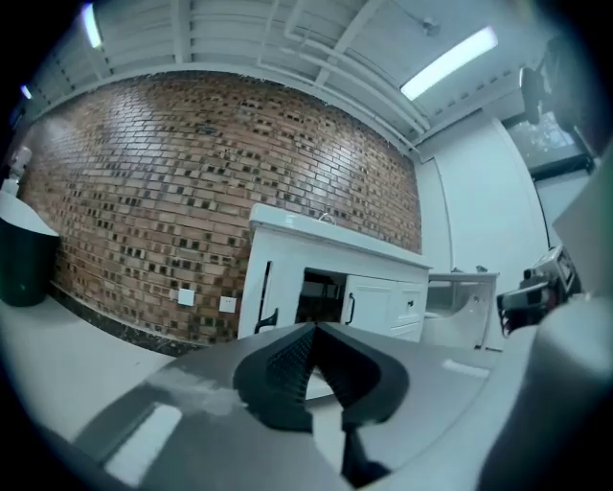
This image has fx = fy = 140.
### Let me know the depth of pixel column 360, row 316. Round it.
About 20 inches from the camera.

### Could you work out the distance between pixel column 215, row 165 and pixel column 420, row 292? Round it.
Around 58 inches, point to point.

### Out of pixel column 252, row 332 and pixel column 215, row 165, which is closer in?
I'd say pixel column 252, row 332.

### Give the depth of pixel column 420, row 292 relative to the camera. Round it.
About 28 inches from the camera.

